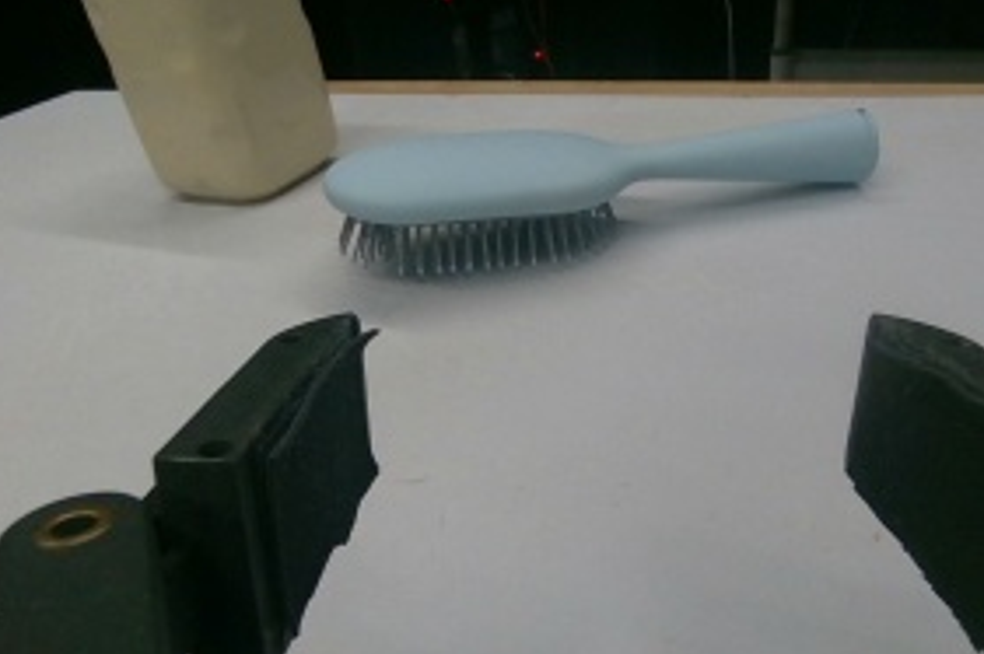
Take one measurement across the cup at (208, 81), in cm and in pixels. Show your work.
True span ≈ 9.3 cm
Endpoints: (129, 104), (314, 51)
Span in pixels = √((314 − 129)² + (104 − 51)²) = 192 px
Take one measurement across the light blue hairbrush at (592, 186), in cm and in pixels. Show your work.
True span ≈ 21.2 cm
Endpoints: (347, 217), (876, 151)
Span in pixels = √((876 − 347)² + (217 − 151)²) = 533 px
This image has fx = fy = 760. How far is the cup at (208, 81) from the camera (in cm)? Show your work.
Depth = focal length × true span / span in pixels = 760 × 9.3 / 192 = 36.8 cm
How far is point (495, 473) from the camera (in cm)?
20.8
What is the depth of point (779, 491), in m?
0.191
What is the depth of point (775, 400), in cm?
21.7
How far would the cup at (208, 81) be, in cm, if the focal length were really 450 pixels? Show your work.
Depth = focal length × true span / span in pixels = 450 × 9.3 / 192 = 21.8 cm
